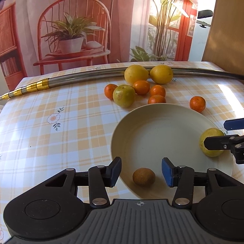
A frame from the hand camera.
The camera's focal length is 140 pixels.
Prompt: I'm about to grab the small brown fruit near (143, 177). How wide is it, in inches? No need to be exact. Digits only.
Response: 1

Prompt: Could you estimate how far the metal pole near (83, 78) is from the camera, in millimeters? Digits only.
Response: 347

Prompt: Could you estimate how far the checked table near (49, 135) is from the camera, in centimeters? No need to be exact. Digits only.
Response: 22

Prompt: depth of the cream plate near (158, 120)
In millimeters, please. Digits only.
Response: 262

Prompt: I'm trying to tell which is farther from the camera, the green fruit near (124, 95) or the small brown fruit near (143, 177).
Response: green fruit

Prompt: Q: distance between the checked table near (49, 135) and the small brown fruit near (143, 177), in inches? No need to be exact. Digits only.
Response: 7

